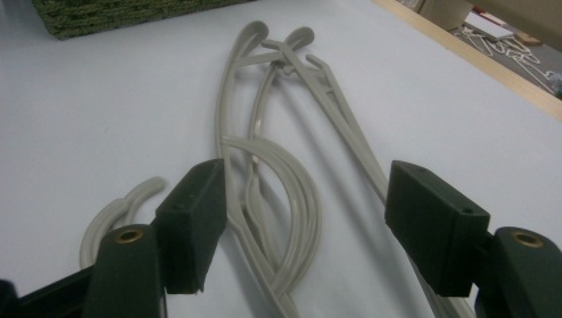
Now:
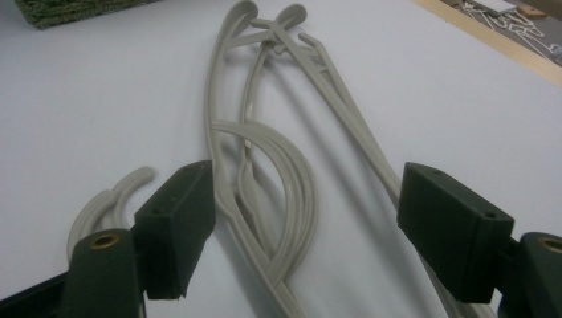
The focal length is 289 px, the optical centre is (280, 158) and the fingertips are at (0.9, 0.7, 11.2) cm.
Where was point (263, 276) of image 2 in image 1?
[268, 288]
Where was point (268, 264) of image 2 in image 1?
[273, 277]
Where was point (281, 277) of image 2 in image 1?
[284, 289]
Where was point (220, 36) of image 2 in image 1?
[232, 53]
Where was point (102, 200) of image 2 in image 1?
[115, 208]
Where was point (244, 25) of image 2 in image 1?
[255, 44]
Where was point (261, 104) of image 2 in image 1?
[269, 121]
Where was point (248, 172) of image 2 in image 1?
[255, 187]
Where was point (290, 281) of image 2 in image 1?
[293, 294]
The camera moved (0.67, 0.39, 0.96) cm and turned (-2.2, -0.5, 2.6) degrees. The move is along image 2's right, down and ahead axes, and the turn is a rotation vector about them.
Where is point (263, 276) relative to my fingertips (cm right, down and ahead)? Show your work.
Match in image 1: (268, 288)
Lens distortion: small
With the camera's turn undone = (268, 288) rotated by (2.2, 0.5, -2.6) degrees = (276, 275)
Shift in x = 276 - 263 = 13 px
Pixels from centre = 276 - 280 = -4 px
Depth = (focal length * move right - pixels from centre * move ahead) / shift = (289 * 0.67 - (-4) * 0.96) / 13 = (193.63 - (-3.84)) / 13 = 197.47 / 13 = 15.2 cm
Right of the camera = (x - centre x) * depth / focal length = (263 - 280) * 15.2 / 289 = -0.9 cm
Down from the camera = (y - centre y) * depth / focal length = (276 - 158) * 15.2 / 289 = 6.2 cm
From the fingertips = (right, down, depth) - fingertips = (-0.9, 6.2, 15.2) - (0.9, 0.7, 11.2) = (-1.8, 5.5, 4.0) cm
If I closed now, would that point be between the fingertips? no
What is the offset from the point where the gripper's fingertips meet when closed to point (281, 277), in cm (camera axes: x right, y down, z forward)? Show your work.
Match in image 1: (284, 289)
Lens distortion: small
With the camera's turn undone = (284, 289) rotated by (2.2, 0.5, -2.6) degrees = (292, 276)
Shift in x = 292 - 281 = 11 px
Pixels from centre = 292 - 280 = 12 px
Depth = (focal length * move right - pixels from centre * move ahead) / shift = (289 * 0.67 - 12 * 0.96) / 11 = (193.63 - 11.52) / 11 = 182.11 / 11 = 16.6 cm
Right of the camera = (x - centre x) * depth / focal length = (281 - 280) * 16.6 / 289 = 0.1 cm
Down from the camera = (y - centre y) * depth / focal length = (277 - 158) * 16.6 / 289 = 6.8 cm
From the fingertips = (right, down, depth) - fingertips = (0.1, 6.8, 16.6) - (0.9, 0.7, 11.2) = (-0.8, 6.1, 5.4) cm
If I closed now, would that point be between the fingertips? no
